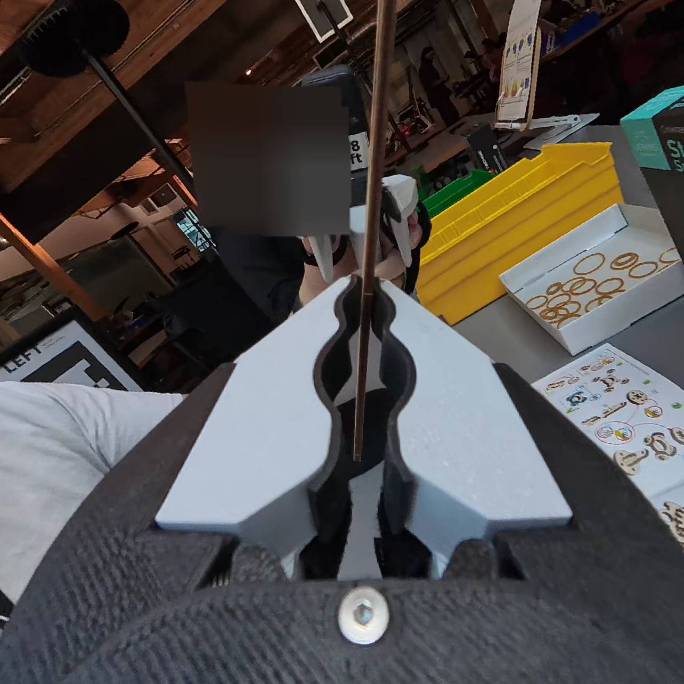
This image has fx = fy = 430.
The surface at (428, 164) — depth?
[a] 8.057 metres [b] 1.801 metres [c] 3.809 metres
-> [b]
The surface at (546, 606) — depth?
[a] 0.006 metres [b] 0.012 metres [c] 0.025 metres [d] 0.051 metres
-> [d]
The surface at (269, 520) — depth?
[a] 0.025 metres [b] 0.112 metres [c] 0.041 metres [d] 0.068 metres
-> [d]
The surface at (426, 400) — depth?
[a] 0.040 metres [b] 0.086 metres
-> [b]
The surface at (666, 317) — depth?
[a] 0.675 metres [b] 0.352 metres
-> [b]
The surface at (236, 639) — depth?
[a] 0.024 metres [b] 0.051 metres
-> [b]
